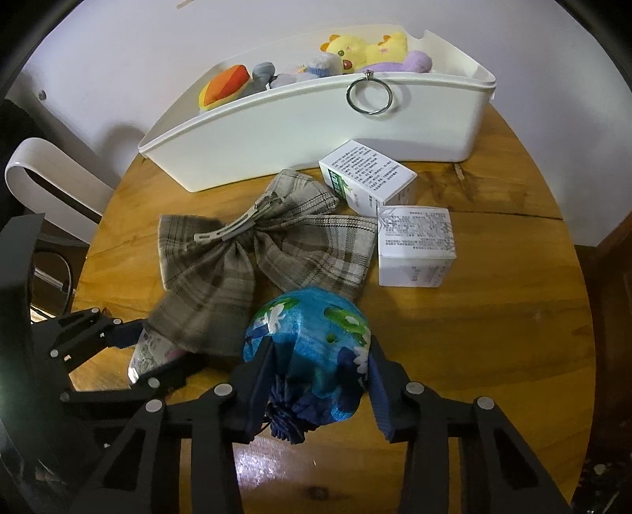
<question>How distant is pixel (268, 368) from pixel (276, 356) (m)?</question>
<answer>About 0.012 meters apart.</answer>
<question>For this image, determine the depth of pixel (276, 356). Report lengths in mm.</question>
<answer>Somewhere near 107 millimeters.</answer>
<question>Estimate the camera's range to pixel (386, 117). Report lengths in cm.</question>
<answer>Approximately 17.4 centimeters.</answer>
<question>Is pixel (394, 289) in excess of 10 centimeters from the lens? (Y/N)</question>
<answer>Y</answer>
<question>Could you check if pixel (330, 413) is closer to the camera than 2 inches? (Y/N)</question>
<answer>N</answer>
